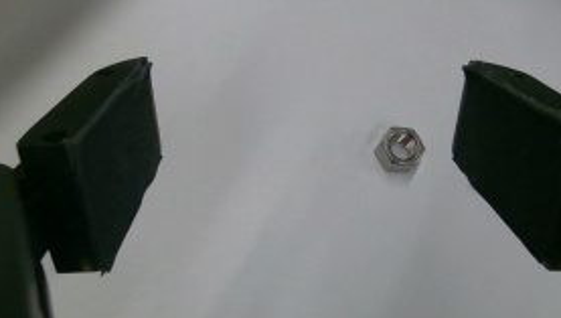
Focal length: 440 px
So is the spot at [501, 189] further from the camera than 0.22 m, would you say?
No
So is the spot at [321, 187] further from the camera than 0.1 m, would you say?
Yes
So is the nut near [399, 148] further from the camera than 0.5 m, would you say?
No
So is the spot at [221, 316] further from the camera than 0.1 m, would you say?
Yes
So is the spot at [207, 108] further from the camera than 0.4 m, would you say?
No
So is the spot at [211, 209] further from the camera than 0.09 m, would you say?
Yes
